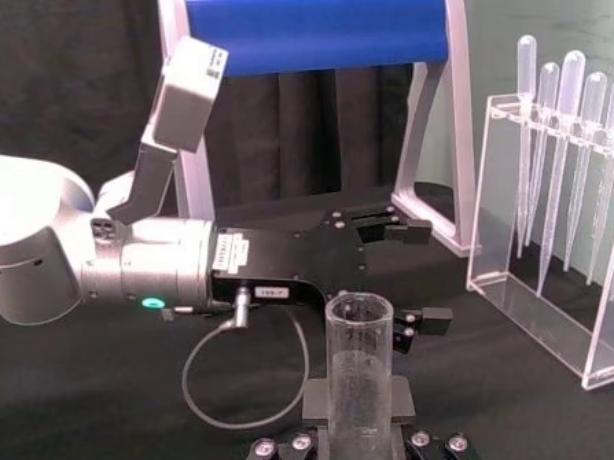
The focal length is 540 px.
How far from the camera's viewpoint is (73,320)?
1.640 ft

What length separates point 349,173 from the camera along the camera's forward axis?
2.927 feet

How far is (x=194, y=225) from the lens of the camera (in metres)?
0.337

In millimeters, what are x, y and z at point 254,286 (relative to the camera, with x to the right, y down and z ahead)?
(-32, 34, 333)

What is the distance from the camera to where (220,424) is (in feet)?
1.241

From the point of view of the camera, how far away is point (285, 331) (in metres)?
0.475

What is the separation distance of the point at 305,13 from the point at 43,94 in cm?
74.5

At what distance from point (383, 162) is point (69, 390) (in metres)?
0.592

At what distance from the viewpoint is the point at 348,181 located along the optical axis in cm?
90.0

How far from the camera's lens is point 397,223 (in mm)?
382

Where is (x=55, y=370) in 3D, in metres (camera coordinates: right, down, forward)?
(-0.200, 0.112, 0.441)

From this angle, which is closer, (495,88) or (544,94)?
(544,94)

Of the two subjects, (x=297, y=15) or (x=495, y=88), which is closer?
(x=297, y=15)

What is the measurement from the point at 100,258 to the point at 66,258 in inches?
0.74

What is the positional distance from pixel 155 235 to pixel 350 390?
219mm

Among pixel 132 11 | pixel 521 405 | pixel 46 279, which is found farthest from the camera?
pixel 132 11

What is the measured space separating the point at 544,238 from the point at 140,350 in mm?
353

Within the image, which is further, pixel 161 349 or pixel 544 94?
pixel 161 349

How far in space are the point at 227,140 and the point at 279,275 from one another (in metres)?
0.793

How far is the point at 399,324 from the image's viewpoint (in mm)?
317

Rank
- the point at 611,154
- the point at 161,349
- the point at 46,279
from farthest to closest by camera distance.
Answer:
1. the point at 161,349
2. the point at 611,154
3. the point at 46,279

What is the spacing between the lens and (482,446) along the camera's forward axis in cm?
35.6

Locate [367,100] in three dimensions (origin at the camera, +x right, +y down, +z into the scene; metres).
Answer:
(0.093, -0.199, 0.823)
